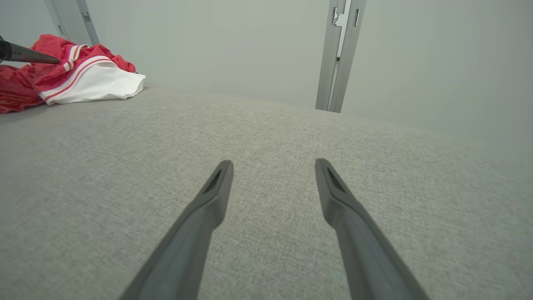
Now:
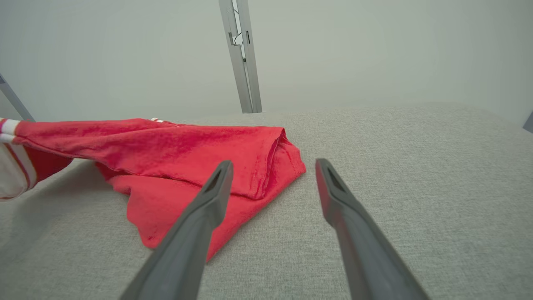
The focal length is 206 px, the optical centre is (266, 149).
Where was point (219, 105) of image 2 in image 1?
[291, 94]
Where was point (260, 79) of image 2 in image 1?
[352, 75]
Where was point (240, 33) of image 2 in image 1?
[346, 11]
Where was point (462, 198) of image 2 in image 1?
out of view
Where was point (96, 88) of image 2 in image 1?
[169, 45]
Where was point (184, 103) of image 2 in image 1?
[252, 82]
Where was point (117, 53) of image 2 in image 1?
[199, 10]
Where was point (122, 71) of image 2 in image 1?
[199, 31]
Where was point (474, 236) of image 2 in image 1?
out of view
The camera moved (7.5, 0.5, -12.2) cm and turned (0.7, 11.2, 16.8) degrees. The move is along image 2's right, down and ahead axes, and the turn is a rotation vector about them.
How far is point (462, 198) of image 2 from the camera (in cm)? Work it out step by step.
In image 1: out of view, so can't triangulate
Estimated depth ≈ 19.9 cm
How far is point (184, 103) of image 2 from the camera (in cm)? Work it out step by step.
In image 1: (252, 82)
Lens distortion: small
Without the rotation = (252, 82) rotated by (-0.7, -11.2, -16.8) degrees = (192, 95)
Parallax in x = 192 − 184 = 8 px, too small to triangulate
Estimated depth ≈ 75.3 cm
